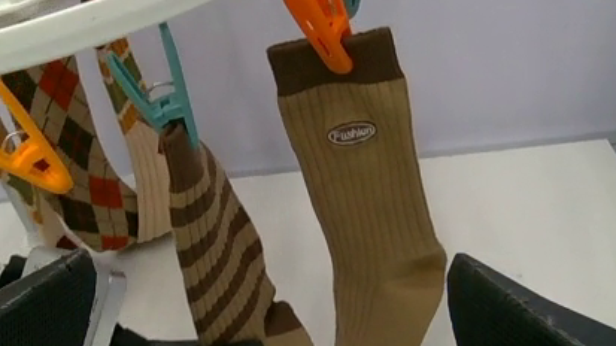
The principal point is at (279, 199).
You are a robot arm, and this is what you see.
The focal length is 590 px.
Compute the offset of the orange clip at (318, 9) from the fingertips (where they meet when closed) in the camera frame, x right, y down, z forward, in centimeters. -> (2.0, -10.4, 11.6)
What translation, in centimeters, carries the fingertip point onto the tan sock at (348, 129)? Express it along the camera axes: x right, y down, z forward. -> (3.8, -5.4, 15.1)
